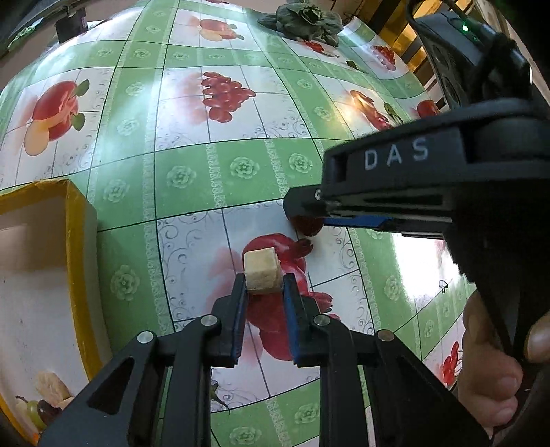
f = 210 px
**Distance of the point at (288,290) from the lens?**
Roughly 10.0 cm from the viewpoint.

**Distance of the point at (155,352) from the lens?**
Roughly 5.9 cm from the viewpoint.

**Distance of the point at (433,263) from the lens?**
Roughly 18.4 cm from the viewpoint.

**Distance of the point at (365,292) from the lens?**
Roughly 15.0 cm from the viewpoint.

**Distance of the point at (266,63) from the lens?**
Roughly 22.6 cm from the viewpoint.

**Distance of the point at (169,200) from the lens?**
Roughly 13.6 cm from the viewpoint.

